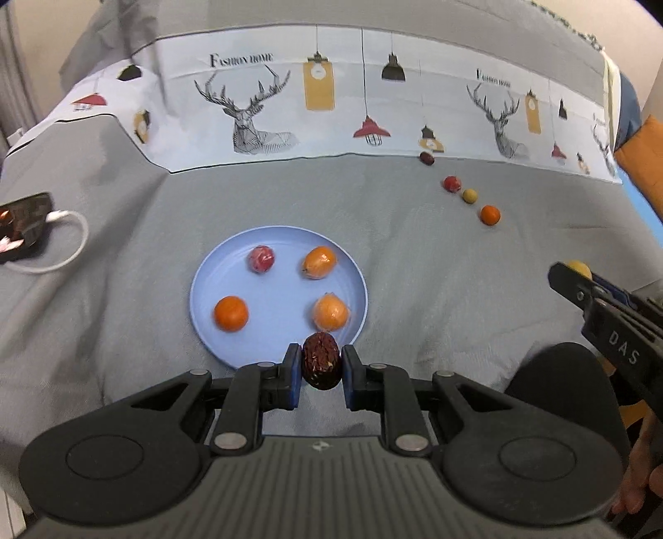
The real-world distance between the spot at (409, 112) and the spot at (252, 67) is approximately 35.4 cm.
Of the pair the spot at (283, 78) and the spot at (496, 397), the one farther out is the spot at (283, 78).
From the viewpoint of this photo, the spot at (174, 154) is 50.4 cm away.
